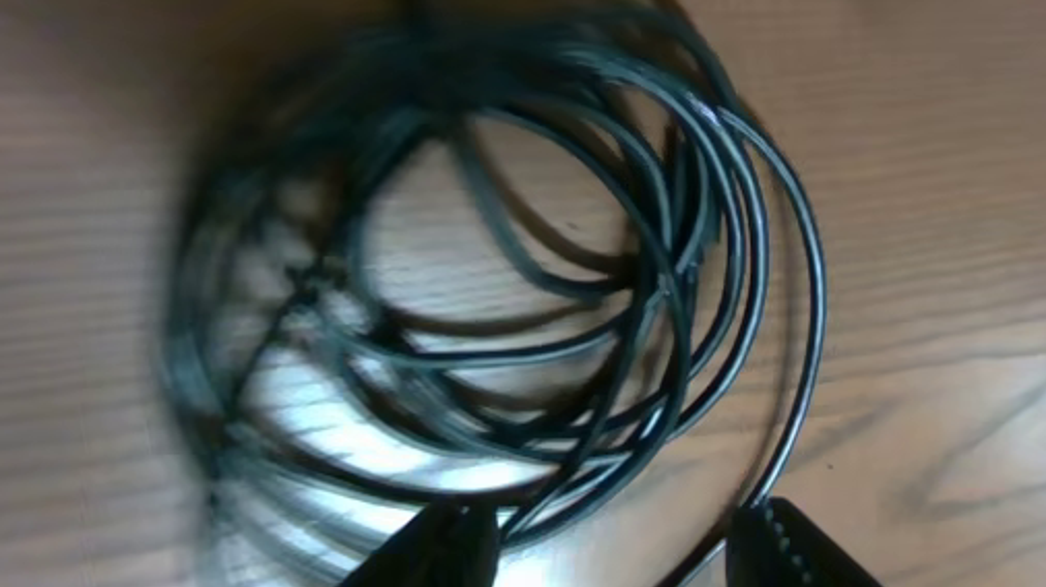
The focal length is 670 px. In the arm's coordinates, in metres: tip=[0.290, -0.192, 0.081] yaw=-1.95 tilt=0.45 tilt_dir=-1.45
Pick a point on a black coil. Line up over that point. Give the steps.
Black coil: at (389, 94)
Where the gripper would land: (476, 352)
Offset right in the image ≈ -0.017 m
Offset up in the image ≈ 0.064 m
Image right, in the arm's axes = (cos(yaw), sin(yaw)) = (cos(-1.95), sin(-1.95)) = (-0.370, -0.929)
Image up, in the arm's axes = (-sin(yaw), cos(yaw)) = (0.929, -0.370)
Move = offset right × image right + offset up × image up = -0.017 × (-0.370, -0.929) + 0.064 × (0.929, -0.370) = (0.066, -0.008) m
Target = tip + move = (0.290, -0.192) + (0.066, -0.008) = (0.356, -0.200) m
Length of the move = √(0.066² + (-0.008)²) = 0.066 m
Lined up before moving (within 0.02 m)? 0.066 ≥ 0.02, so no
